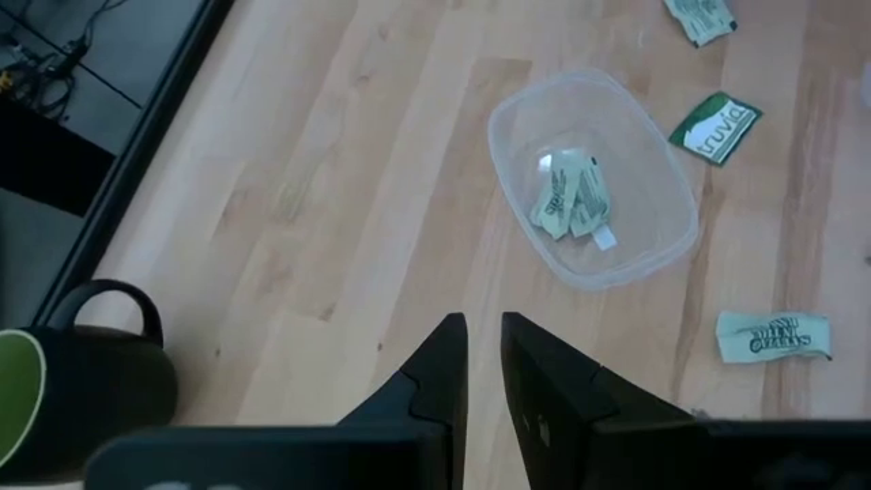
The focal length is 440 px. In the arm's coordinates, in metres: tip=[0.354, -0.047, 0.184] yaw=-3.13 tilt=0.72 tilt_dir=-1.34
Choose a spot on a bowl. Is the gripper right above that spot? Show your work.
Bowl: at (594, 177)
Spot straight below the gripper: (513, 379)
Gap right in the image ≈ 0.066 m
Gap up in the image ≈ 0.137 m
Image right, in the arm's axes = (cos(yaw), sin(yaw)) = (cos(-3.13), sin(-3.13)) = (-1.000, -0.012)
Image up, in the arm's axes = (-sin(yaw), cos(yaw)) = (0.012, -1.000)
Move = gap right × image right + gap up × image up = 0.066 × (-1.000, -0.012) + 0.137 × (0.012, -1.000) = (-0.064, -0.138) m
Goal = tip + move = (0.354, -0.047) + (-0.064, -0.138) = (0.290, -0.185) m
Distance to move = √((-0.064)² + (-0.138)²) = 0.152 m
Lined up (within 0.02 m)? 0.152 ≥ 0.02, so no
